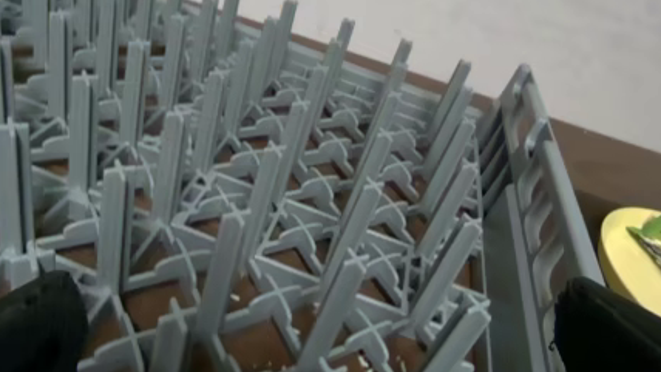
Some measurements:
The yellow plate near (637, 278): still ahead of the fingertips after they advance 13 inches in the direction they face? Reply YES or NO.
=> NO.
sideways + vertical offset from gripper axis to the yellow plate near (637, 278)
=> 9.7 inches right, 8.1 inches down.
